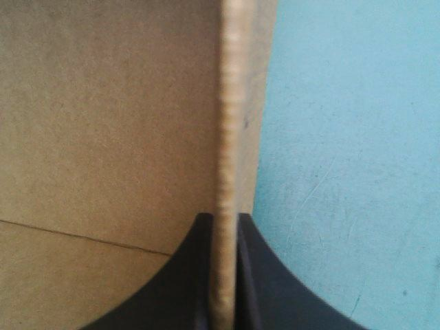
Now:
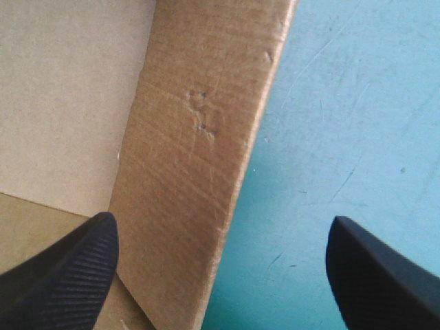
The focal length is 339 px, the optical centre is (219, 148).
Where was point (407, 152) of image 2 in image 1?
[404, 276]
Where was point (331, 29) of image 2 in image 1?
[316, 175]
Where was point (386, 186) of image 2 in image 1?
[393, 310]
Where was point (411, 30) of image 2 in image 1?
[382, 171]
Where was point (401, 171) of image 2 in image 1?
[404, 293]
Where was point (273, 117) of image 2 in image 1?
[281, 251]
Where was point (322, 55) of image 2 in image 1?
[313, 196]
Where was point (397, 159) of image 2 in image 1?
[397, 282]
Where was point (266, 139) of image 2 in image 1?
hidden
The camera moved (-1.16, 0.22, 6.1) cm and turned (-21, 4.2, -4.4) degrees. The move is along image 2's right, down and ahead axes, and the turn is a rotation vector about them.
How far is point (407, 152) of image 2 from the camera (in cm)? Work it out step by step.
In image 1: (404, 276)
Lens distortion: small
Corrected for the turn = (404, 276) rotated by (21, -4.2, 4.4) degrees = (357, 156)
Parallax in x = 357 - 407 = -50 px
Pixels from centre = 357 - 219 = 138 px
Depth = (focal length * move right - pixels from centre * move ahead) / parallax = (339 * (-1.16) - 138 * 6.1) / (-50) = (-393.24 - 841.8) / (-50) = -1235.04 / (-50) = 24.7 cm
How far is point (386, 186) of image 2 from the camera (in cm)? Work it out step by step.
In image 1: (393, 310)
Lens distortion: small
Corrected for the turn = (393, 310) rotated by (21, -4.2, 4.4) degrees = (341, 182)
Parallax in x = 341 - 386 = -45 px
Pixels from centre = 341 - 219 = 122 px
Depth = (focal length * move right - pixels from centre * move ahead) / parallax = (339 * (-1.16) - 122 * 6.1) / (-45) = (-393.24 - 744.2) / (-45) = -1137.44 / (-45) = 25.3 cm
